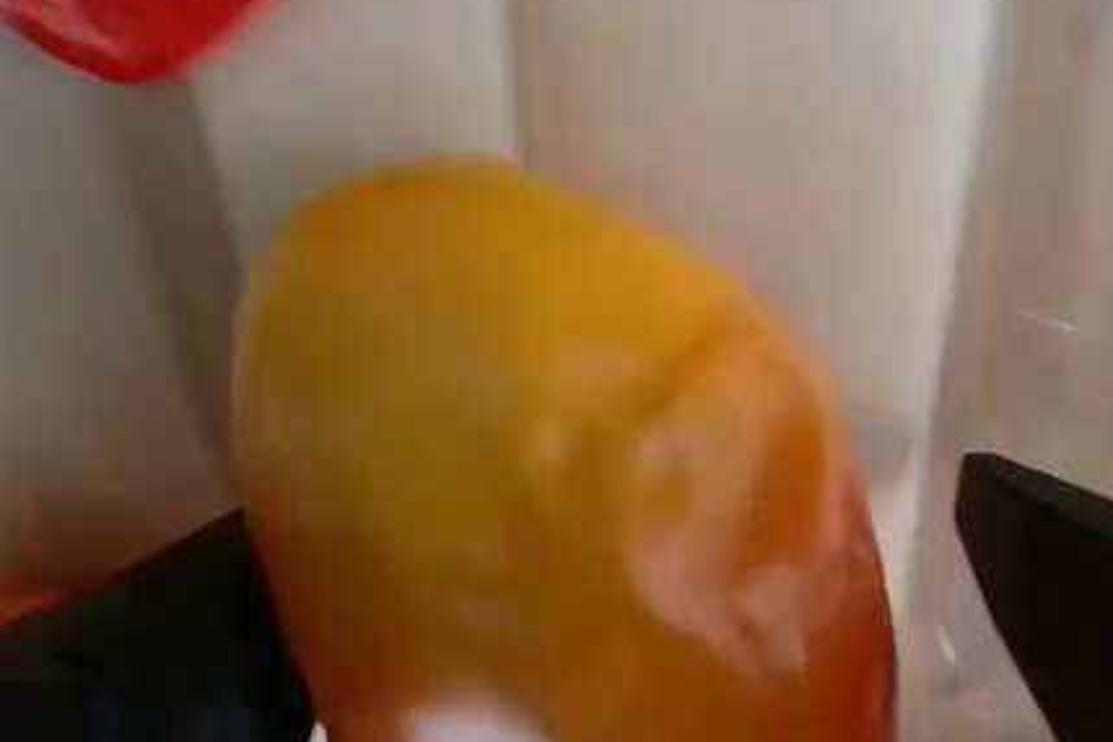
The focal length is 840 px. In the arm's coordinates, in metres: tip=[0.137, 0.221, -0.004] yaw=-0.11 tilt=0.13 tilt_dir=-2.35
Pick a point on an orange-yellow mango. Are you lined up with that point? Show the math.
Orange-yellow mango: pixel (559, 502)
Where the gripper would land: (678, 486)
Error right in the picture ≈ -0.011 m
Error up in the picture ≈ 0.023 m
Picture right, in the arm's axes = (cos(yaw), sin(yaw)) = (cos(-0.11), sin(-0.11)) = (0.994, -0.110)
Picture up, in the arm's axes = (-sin(yaw), cos(yaw)) = (0.110, 0.994)
Move = error right · picture right + error up · picture up = -0.011 · (0.994, -0.110) + 0.023 · (0.110, 0.994) = (-0.008, 0.024) m
Goal = tip + move = (0.137, 0.221) + (-0.008, 0.024) = (0.129, 0.245) m
Distance to move = √((-0.008)² + 0.024²) = 0.025 m
Lined up (within 0.02 m)? 0.025 ≥ 0.02, so no
